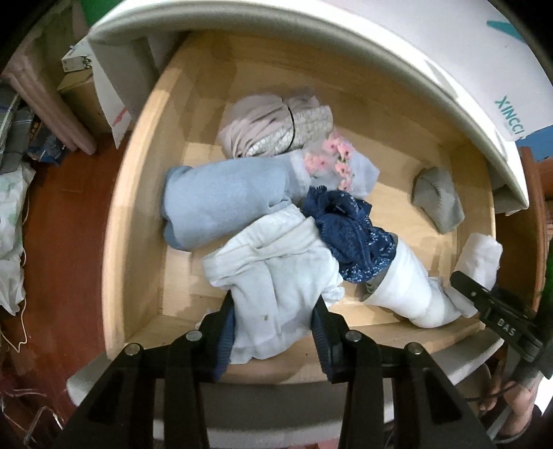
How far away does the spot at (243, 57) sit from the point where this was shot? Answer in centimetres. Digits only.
17.5

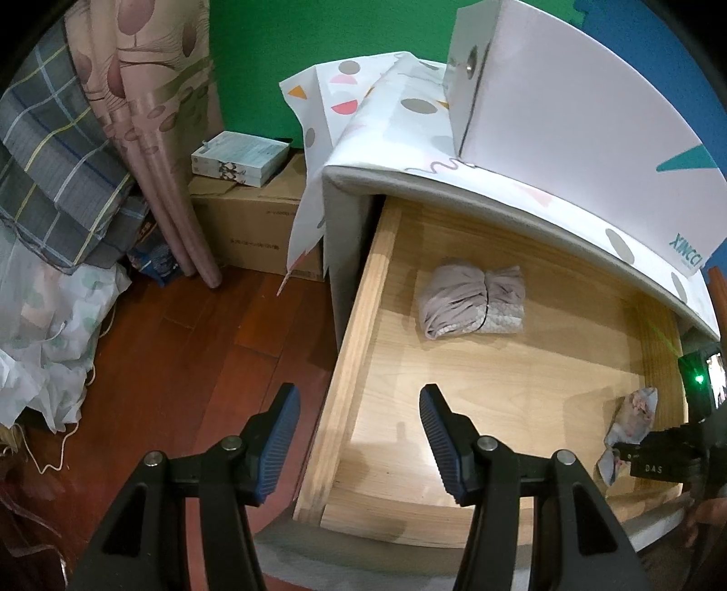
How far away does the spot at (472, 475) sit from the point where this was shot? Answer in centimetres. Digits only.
6.5

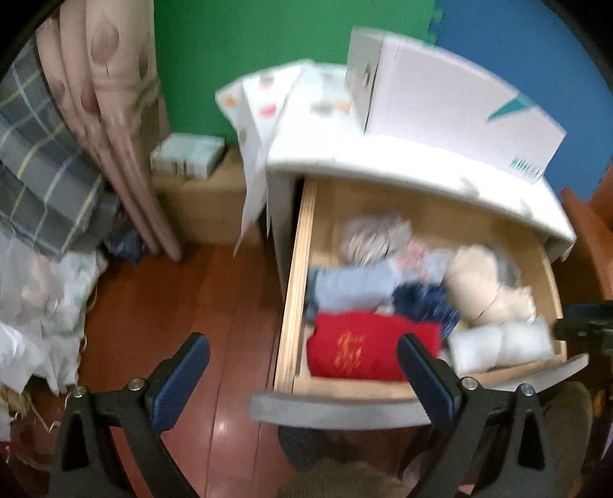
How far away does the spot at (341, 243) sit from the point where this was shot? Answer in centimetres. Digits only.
27.9

